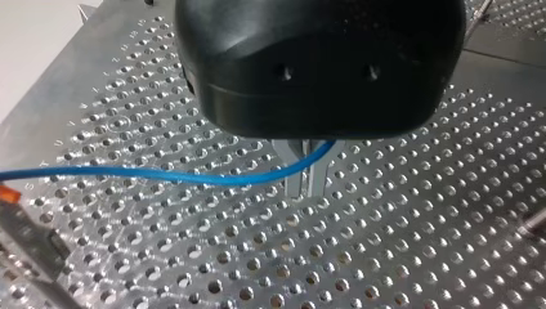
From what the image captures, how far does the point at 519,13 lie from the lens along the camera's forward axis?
1.636 ft

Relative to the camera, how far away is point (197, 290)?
24.5cm

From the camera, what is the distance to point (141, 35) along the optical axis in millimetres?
376

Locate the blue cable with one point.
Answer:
(160, 175)

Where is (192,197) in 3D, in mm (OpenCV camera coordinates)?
(-60, 25, 281)

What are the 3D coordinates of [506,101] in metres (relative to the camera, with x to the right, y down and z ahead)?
(0.232, -0.063, 0.396)

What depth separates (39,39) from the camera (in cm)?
38.0

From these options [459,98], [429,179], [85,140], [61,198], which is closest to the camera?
[61,198]

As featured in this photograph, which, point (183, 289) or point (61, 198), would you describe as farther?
point (61, 198)

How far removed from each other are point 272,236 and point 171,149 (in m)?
0.104

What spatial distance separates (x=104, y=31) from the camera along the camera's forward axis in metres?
0.373

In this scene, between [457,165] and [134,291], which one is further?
[457,165]

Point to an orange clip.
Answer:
(7,193)

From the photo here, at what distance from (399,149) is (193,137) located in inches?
6.82

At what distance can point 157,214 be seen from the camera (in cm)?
27.0

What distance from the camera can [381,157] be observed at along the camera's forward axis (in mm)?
327

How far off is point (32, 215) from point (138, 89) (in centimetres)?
13.3

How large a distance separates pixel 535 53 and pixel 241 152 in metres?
0.371

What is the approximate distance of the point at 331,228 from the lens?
0.925 ft
